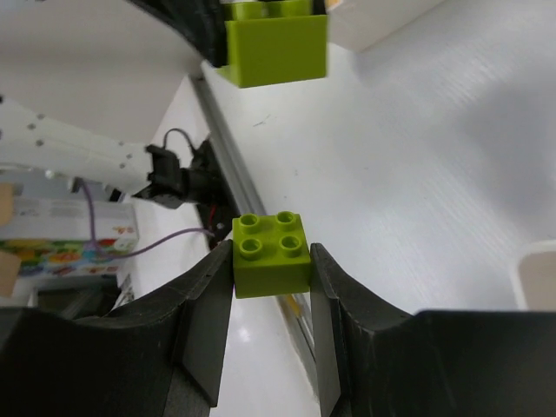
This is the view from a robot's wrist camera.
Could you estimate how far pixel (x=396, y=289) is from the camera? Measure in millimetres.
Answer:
357 mm
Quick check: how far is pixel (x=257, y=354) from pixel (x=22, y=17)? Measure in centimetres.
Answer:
66.5 cm
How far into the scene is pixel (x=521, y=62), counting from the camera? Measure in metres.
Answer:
0.289 m
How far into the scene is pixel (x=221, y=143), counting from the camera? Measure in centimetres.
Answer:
62.4 cm
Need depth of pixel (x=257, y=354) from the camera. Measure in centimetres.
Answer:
50.9 cm
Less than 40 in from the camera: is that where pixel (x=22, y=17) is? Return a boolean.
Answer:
true
